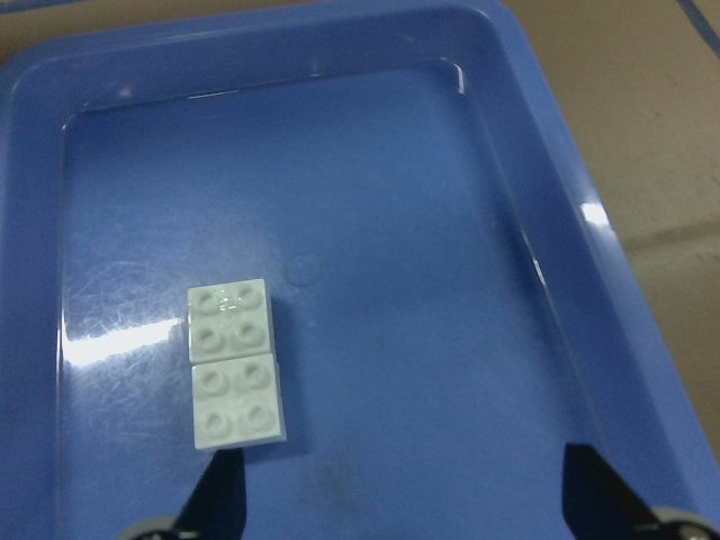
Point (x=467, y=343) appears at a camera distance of 23cm.
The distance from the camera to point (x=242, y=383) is 20cm.
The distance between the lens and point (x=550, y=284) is 24cm.
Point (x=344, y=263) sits 25cm from the camera.
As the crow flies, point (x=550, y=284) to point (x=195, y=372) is 16cm.
